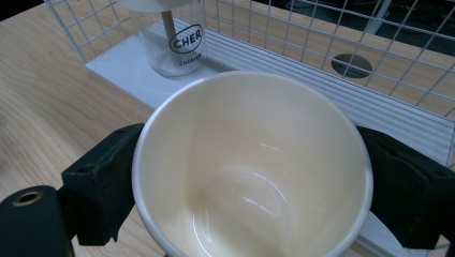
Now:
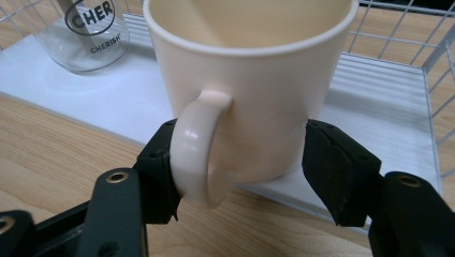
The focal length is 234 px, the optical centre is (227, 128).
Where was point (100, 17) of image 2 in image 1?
[192, 41]
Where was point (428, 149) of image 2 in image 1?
hidden
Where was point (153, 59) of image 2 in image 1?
[222, 74]
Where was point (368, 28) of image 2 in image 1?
[417, 71]
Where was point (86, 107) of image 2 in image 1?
hidden
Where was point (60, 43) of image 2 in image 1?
[160, 56]
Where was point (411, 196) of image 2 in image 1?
on the gripper
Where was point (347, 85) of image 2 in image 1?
[379, 125]
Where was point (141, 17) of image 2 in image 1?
[215, 33]
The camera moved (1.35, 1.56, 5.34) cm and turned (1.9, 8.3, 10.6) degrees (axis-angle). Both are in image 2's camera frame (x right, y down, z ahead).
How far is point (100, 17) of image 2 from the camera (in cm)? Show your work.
In image 1: (192, 41)
Lens distortion: small
Corrected for the turn = (192, 41) rotated by (-1.9, -8.3, -10.6) degrees = (142, 58)
Shift in x = 142 - 100 = 42 px
Pixels from centre = 142 - 227 = -85 px
Depth = (focal length × move right - pixels from centre × move ahead) / shift = (234 × 1.35 - (-85) × 5.34) / 42 = (315.9 - (-453.9)) / 42 = 769.8 / 42 = 18.3 cm
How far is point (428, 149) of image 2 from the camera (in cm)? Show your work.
In image 1: hidden, so can't triangulate
Depth ≈ 14.9 cm
